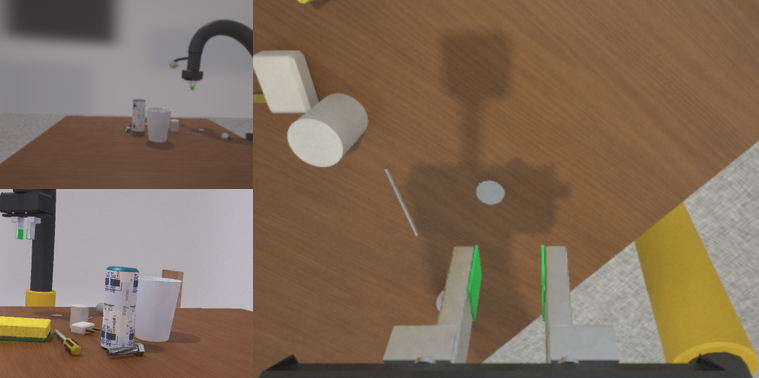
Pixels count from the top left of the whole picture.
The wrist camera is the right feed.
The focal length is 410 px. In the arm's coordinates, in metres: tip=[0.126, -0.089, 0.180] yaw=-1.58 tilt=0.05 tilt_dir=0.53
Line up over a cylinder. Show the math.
Cylinder: pixel (327, 130)
Going straight down, the gripper lands at: (529, 95)
Error right in the picture ≈ -0.127 m
Error up in the picture ≈ -0.007 m
Picture right, in the arm's axes = (cos(yaw), sin(yaw)) = (cos(-1.58), sin(-1.58)) = (-0.009, -1.000)
Picture up, in the arm's axes = (-sin(yaw), cos(yaw)) = (1.000, -0.009)
Move = error right × picture right + error up × picture up = -0.127 × (-0.009, -1.000) + (-0.007) × (1.000, -0.009) = (-0.006, 0.127) m
Goal = tip + move = (0.126, -0.089) + (-0.006, 0.127) = (0.120, 0.038) m
Length of the move = √((-0.006)² + 0.127²) = 0.127 m
Lined up before the move (within 0.02 m)? 0.127 ≥ 0.02, so no
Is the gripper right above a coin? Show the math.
Coin: pixel (489, 192)
Going straight down, the gripper lands at: (529, 95)
Error right in the picture ≈ -0.033 m
Error up in the picture ≈ -0.083 m
Picture right, in the arm's axes = (cos(yaw), sin(yaw)) = (cos(-1.58), sin(-1.58)) = (-0.009, -1.000)
Picture up, in the arm's axes = (-sin(yaw), cos(yaw)) = (1.000, -0.009)
Move = error right × picture right + error up × picture up = -0.033 × (-0.009, -1.000) + (-0.083) × (1.000, -0.009) = (-0.083, 0.034) m
Goal = tip + move = (0.126, -0.089) + (-0.083, 0.034) = (0.043, -0.055) m
Length of the move = √((-0.083)² + 0.034²) = 0.090 m
Lined up (within 0.02 m)? 0.090 ≥ 0.02, so no
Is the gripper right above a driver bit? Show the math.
Driver bit: pixel (401, 200)
Going straight down, the gripper lands at: (529, 95)
Error right in the picture ≈ -0.108 m
Error up in the picture ≈ -0.091 m
Picture right, in the arm's axes = (cos(yaw), sin(yaw)) = (cos(-1.58), sin(-1.58)) = (-0.009, -1.000)
Picture up, in the arm's axes = (-sin(yaw), cos(yaw)) = (1.000, -0.009)
Move = error right × picture right + error up × picture up = -0.108 × (-0.009, -1.000) + (-0.091) × (1.000, -0.009) = (-0.090, 0.109) m
Goal = tip + move = (0.126, -0.089) + (-0.090, 0.109) = (0.036, 0.020) m
Length of the move = √((-0.090)² + 0.109²) = 0.141 m
Lined up (within 0.02 m)? 0.141 ≥ 0.02, so no
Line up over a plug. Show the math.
Plug: pixel (282, 80)
Going straight down, the gripper lands at: (529, 95)
Error right in the picture ≈ -0.164 m
Error up in the picture ≈ 0.016 m
Picture right, in the arm's axes = (cos(yaw), sin(yaw)) = (cos(-1.58), sin(-1.58)) = (-0.009, -1.000)
Picture up, in the arm's axes = (-sin(yaw), cos(yaw)) = (1.000, -0.009)
Move = error right × picture right + error up × picture up = -0.164 × (-0.009, -1.000) + 0.016 × (1.000, -0.009) = (0.017, 0.164) m
Goal = tip + move = (0.126, -0.089) + (0.017, 0.164) = (0.143, 0.075) m
Length of the move = √(0.017² + 0.164²) = 0.165 m
Lined up before the move (within 0.02 m)? 0.165 ≥ 0.02, so no
